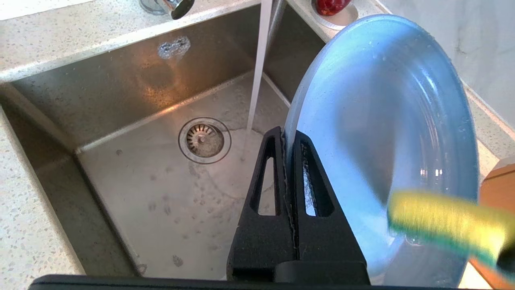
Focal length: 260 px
To grasp the drain at (204, 136), the gripper must open about 10.8 cm.
